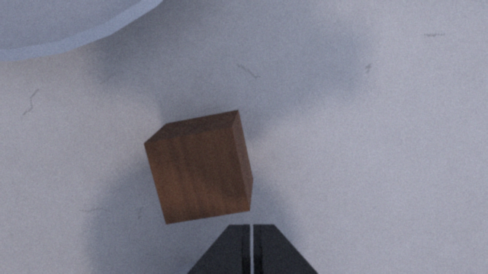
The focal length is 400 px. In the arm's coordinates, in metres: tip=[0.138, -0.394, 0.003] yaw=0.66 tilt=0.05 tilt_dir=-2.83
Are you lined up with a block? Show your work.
Block: pixel (200, 167)
Where the gripper would land: (257, 176)
Gap right in the picture ≈ -0.017 m
Gap up in the picture ≈ 0.013 m
Picture right, in the arm's axes = (cos(yaw), sin(yaw)) = (cos(0.66), sin(0.66)) = (0.790, 0.613)
Picture up, in the arm's axes = (-sin(yaw), cos(yaw)) = (-0.613, 0.790)
Move = gap right × picture right + gap up × picture up = -0.017 × (0.790, 0.613) + 0.013 × (-0.613, 0.790) = (-0.021, 0.000) m
Goal = tip + move = (0.138, -0.394) + (-0.021, 0.000) = (0.117, -0.394) m
Distance to move = √((-0.021)² + 0.000²) = 0.021 m
Lined up (within 0.02 m)? 0.021 ≥ 0.02, so no
